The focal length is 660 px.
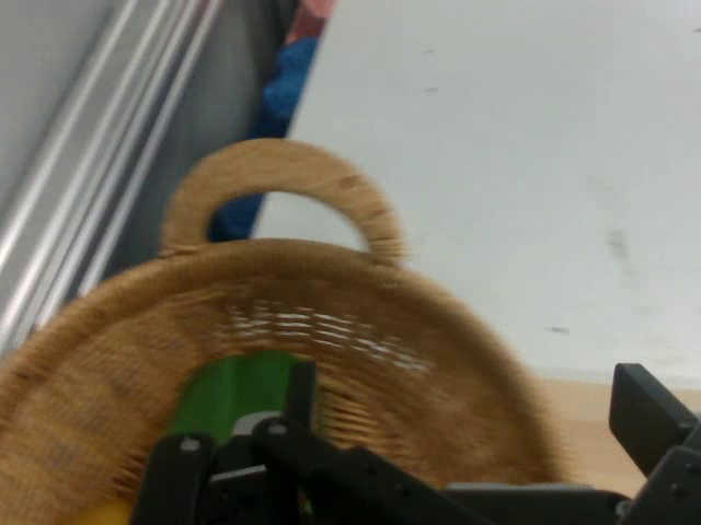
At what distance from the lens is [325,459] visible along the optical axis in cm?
11.6

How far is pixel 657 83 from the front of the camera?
42.7 cm

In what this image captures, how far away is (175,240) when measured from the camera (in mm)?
289

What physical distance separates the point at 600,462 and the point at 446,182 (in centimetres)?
18.1

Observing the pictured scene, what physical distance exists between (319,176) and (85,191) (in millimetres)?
294

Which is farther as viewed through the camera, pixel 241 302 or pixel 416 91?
pixel 416 91

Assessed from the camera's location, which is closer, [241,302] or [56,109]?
[241,302]

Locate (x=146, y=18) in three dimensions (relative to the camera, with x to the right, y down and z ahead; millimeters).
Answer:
(-174, -208, 569)

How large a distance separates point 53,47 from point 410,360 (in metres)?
0.397

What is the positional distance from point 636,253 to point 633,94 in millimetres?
115

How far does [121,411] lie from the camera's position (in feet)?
1.069

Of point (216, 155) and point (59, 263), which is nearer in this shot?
point (216, 155)

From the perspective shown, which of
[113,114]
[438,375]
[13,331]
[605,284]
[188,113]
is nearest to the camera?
[438,375]

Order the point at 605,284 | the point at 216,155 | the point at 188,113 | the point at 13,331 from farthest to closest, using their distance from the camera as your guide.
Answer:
the point at 188,113
the point at 13,331
the point at 605,284
the point at 216,155

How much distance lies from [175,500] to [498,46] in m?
0.417

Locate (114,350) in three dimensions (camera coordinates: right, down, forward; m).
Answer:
(-0.111, 0.042, 0.313)

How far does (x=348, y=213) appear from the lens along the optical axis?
0.266 m

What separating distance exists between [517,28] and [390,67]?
92 mm

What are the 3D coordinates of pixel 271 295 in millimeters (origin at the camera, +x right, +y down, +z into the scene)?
(-39, 16, 318)

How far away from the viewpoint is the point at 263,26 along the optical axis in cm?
92.2

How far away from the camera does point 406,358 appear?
1.017 feet

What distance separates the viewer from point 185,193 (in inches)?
10.89

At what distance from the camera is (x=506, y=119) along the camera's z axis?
42.7 cm
